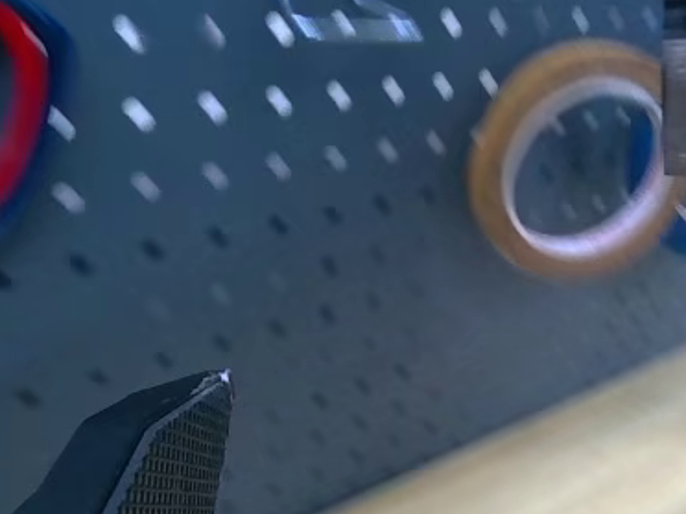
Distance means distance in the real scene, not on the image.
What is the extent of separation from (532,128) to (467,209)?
5.1 cm

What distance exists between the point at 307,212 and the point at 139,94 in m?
0.077

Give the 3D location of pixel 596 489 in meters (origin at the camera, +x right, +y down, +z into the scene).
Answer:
(0.149, 0.137, 0.405)

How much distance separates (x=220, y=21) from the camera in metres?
0.232

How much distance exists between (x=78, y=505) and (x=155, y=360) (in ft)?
0.715

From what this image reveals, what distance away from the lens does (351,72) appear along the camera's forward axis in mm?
262

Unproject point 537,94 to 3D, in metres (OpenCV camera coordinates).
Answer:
(0.075, -0.063, 0.280)

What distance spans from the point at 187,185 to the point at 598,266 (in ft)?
0.623

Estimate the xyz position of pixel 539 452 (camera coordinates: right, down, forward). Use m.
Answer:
(0.120, 0.120, 0.427)

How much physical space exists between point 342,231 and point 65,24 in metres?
0.123

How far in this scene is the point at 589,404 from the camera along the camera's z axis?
1.531ft

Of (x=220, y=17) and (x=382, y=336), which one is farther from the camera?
(x=382, y=336)

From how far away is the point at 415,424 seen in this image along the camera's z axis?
0.385 m

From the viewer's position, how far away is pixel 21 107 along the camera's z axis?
210 millimetres

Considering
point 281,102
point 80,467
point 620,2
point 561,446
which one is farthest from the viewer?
point 561,446

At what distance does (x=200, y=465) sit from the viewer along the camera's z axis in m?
0.091

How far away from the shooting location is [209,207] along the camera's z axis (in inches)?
10.23

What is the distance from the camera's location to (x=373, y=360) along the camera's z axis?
1.124ft

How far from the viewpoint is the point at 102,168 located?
0.235 m

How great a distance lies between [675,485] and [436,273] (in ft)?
0.715

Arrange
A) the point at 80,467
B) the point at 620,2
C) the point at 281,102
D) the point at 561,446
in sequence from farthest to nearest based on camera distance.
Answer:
the point at 561,446, the point at 620,2, the point at 281,102, the point at 80,467

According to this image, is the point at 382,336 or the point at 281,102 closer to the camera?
the point at 281,102
